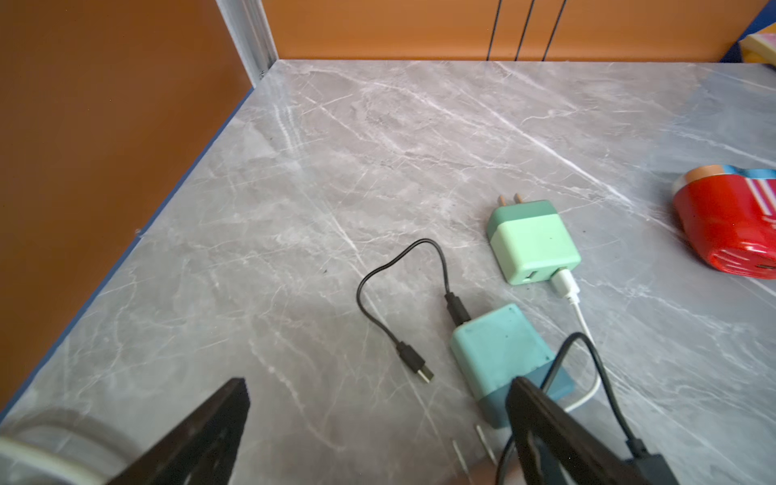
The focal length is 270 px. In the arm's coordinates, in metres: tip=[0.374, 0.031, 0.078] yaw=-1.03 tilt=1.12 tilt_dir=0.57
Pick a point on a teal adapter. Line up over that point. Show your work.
Teal adapter: at (499, 349)
Spot straight below the gripper: (386, 415)
Gap right in the picture ≈ 0.058 m
Gap up in the picture ≈ 0.023 m
Picture right, in the arm's axes = (cos(yaw), sin(yaw)) = (cos(-1.03), sin(-1.03)) = (0.515, -0.857)
Picture up, in the arm's axes = (-sin(yaw), cos(yaw)) = (0.857, 0.515)
Move = gap right · picture right + gap up · picture up = 0.058 · (0.515, -0.857) + 0.023 · (0.857, 0.515) = (0.050, -0.038) m
Target = tip + move = (0.374, 0.031) + (0.050, -0.038) = (0.424, -0.007) m
Length of the move = √(0.050² + (-0.038)²) = 0.063 m
Already lined up (within 0.02 m)? 0.063 ≥ 0.02, so no
